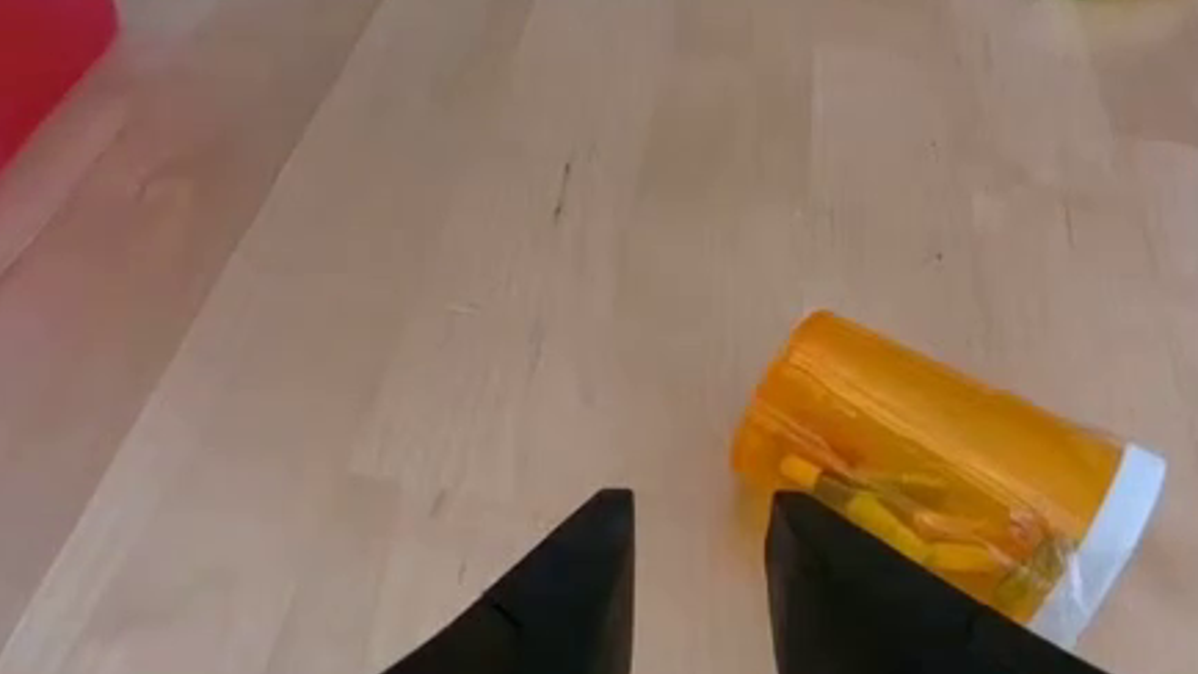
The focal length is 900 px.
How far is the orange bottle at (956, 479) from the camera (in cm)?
15.1
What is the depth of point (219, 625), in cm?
15.7
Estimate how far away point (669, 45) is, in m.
0.272
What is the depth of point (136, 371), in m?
0.188
